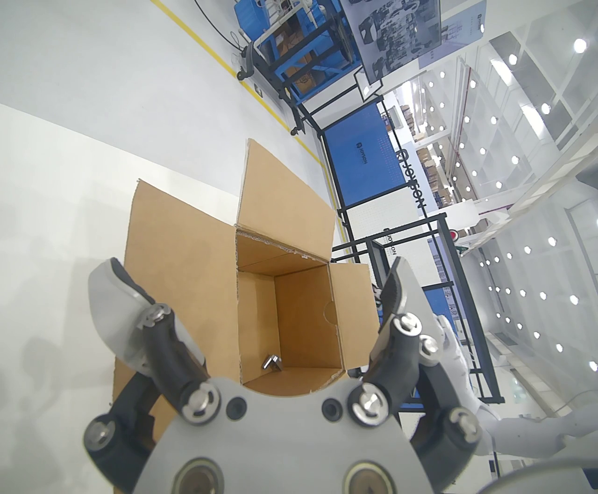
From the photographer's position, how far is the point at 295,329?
52.3cm

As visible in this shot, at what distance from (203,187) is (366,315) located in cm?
45.7

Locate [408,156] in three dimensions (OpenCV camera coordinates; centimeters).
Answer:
(176.0, -136.3, 314.4)

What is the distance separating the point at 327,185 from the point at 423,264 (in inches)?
68.99

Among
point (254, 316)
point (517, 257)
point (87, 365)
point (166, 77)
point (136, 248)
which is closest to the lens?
point (136, 248)

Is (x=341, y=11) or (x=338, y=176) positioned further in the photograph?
(x=338, y=176)

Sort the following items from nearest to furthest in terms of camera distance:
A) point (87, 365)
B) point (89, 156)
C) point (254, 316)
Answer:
1. point (87, 365)
2. point (89, 156)
3. point (254, 316)

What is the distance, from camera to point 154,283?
0.157m

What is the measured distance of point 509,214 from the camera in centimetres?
371.4

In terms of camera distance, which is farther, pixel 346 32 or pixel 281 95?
pixel 281 95

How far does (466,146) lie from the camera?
4.416 metres

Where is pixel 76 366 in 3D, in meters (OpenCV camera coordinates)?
(-0.222, 0.122, 0.220)

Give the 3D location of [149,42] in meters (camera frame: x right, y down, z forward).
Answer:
(-0.814, -1.242, 1.230)

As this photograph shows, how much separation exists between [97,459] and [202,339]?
130 millimetres

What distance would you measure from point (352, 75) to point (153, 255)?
12.258 ft

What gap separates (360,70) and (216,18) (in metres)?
1.723

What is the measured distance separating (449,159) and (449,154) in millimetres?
114

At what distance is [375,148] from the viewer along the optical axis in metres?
3.293

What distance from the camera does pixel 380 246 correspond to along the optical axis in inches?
51.66

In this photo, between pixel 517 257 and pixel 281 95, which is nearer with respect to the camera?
pixel 281 95

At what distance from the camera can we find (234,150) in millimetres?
1692

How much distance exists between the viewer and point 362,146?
339.6 cm

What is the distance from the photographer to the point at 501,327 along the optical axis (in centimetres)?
431.9
